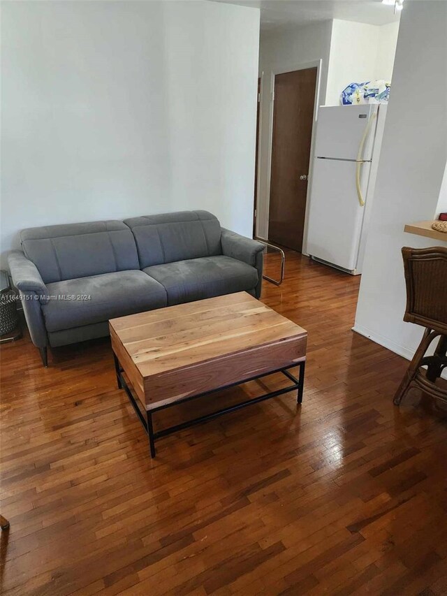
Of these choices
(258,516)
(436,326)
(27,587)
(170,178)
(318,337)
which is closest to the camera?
(27,587)

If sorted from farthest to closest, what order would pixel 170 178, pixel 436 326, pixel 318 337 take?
pixel 170 178 > pixel 318 337 > pixel 436 326

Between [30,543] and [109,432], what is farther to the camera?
[109,432]

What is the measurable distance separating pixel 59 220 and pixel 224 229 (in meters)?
1.50

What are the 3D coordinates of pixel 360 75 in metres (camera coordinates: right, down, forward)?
(1.51, -2.46, 4.29)

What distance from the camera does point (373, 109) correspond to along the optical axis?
3.57 metres

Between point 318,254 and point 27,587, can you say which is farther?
point 318,254

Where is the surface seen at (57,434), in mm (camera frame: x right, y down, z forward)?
(-877, 720, 2045)

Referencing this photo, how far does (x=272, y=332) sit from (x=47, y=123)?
2.48 meters

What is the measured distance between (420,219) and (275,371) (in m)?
1.34

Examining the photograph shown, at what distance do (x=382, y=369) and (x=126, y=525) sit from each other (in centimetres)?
184

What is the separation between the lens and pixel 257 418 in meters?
2.16

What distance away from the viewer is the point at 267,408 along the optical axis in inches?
88.0

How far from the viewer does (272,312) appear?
2326 mm

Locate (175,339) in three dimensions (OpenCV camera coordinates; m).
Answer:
(-0.25, 0.22, 2.01)

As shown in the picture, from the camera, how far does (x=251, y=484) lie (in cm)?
175

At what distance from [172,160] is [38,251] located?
5.03 feet

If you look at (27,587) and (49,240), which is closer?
(27,587)

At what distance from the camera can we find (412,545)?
4.92 feet

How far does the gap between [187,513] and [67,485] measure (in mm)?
571

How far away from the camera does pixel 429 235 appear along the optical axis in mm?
2080

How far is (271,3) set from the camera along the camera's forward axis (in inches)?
135

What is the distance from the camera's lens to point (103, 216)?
11.5 ft
